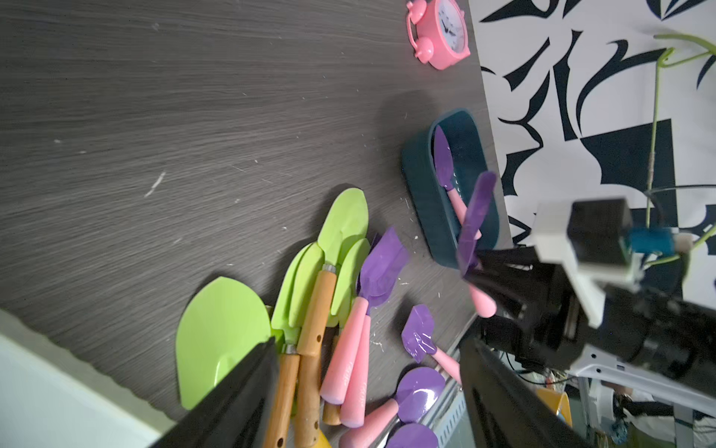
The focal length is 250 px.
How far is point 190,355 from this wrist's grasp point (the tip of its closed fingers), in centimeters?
18.3

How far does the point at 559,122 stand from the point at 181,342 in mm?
789

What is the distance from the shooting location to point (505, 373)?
7.4cm

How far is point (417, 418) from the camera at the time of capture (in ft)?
1.255

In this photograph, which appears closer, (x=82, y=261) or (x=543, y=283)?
(x=82, y=261)

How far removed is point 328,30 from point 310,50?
45 millimetres

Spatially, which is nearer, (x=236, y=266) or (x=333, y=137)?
(x=236, y=266)

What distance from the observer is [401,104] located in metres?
0.404

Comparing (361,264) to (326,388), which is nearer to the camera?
(326,388)

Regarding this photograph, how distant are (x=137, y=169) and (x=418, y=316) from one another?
1.177 ft

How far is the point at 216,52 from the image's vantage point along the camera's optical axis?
0.233 metres

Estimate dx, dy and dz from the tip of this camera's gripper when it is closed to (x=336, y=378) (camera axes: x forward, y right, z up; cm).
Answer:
(15.0, -2.7, -9.8)

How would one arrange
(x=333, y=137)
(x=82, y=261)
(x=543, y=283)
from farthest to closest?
(x=333, y=137)
(x=543, y=283)
(x=82, y=261)

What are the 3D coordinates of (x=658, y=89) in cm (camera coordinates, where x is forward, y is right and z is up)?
(48.0, 56.8, 22.7)

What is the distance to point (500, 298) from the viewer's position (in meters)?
0.242

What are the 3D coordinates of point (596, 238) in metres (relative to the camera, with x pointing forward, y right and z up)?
(0.142, 0.132, -0.012)

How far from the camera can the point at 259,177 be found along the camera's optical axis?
0.829 ft

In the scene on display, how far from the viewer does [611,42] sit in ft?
1.651

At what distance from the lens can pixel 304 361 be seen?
0.246 meters

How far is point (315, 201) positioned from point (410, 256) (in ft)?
0.605

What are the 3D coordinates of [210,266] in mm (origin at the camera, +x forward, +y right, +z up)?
(221, -136, -42)

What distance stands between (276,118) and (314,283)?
0.173 m

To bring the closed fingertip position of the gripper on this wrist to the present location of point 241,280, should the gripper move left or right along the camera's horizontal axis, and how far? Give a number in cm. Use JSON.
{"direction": "left", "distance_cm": 11.7}

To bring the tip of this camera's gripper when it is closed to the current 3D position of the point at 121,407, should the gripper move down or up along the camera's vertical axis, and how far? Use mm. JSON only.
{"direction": "down", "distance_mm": 69}

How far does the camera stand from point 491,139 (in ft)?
2.030

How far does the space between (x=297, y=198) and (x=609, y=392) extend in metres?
1.417

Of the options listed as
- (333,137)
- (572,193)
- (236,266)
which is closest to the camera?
(236,266)
